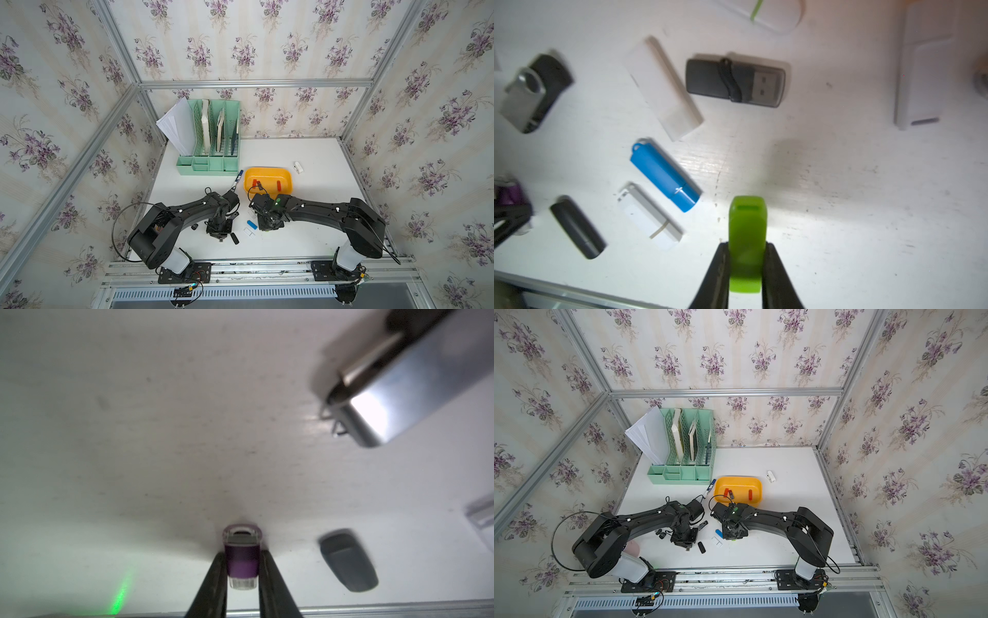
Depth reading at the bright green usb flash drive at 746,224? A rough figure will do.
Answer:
80 millimetres
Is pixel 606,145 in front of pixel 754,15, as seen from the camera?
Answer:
no
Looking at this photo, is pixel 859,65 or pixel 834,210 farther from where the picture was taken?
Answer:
pixel 834,210
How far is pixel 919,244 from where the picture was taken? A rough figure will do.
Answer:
121 millimetres
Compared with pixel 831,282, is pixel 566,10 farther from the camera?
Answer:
no
